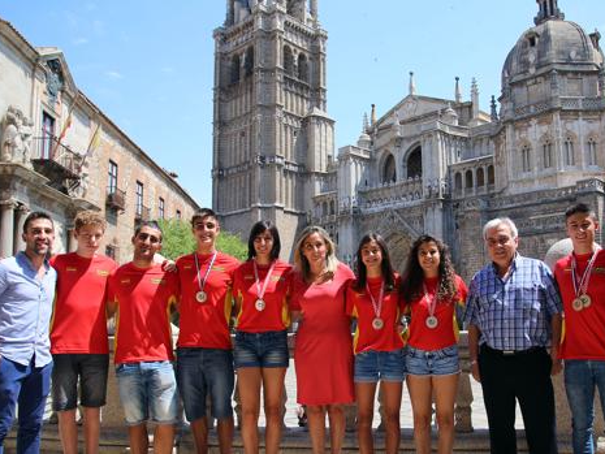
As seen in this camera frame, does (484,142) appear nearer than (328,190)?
Yes

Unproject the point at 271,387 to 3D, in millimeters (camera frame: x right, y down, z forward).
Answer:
(-229, 1187, 4426)

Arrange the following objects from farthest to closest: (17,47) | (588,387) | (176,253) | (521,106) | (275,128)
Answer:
(275,128)
(521,106)
(176,253)
(17,47)
(588,387)

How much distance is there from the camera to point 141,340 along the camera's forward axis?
4.46 metres

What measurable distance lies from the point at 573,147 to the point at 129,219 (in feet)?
77.3

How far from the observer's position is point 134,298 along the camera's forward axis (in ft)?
15.0

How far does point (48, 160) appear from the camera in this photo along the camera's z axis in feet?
57.7

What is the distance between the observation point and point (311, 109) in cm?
5491

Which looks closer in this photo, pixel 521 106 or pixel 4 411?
pixel 4 411

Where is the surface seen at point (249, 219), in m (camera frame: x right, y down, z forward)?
(-4.57, -0.67, 51.56)

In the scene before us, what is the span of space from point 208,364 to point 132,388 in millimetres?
577

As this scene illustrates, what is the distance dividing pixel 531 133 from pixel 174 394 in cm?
3239

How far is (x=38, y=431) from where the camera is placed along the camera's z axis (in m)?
4.34

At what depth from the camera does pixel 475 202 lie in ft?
114

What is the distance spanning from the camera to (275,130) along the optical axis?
51964mm

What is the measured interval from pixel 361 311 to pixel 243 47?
183 ft

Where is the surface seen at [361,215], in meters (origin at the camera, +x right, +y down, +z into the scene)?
(4.49, -0.90, 45.32)

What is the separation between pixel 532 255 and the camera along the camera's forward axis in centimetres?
3160

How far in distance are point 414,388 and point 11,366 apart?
2.79 meters

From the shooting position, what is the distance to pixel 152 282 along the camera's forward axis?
463 cm

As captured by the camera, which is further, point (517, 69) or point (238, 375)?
point (517, 69)

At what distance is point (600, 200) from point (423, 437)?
29636 mm

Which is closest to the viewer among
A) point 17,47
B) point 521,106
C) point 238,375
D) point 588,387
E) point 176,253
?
point 588,387
